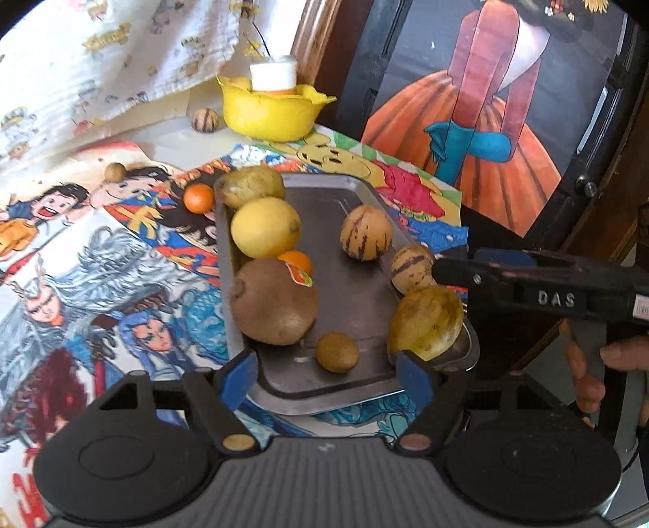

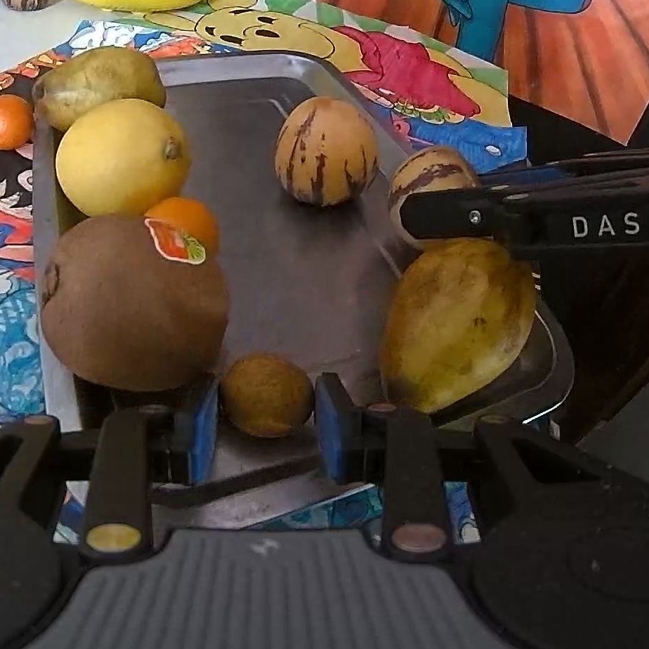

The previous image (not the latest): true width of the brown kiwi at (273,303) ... 56mm
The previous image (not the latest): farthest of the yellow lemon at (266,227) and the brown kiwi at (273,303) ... the yellow lemon
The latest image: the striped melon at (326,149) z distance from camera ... 232mm
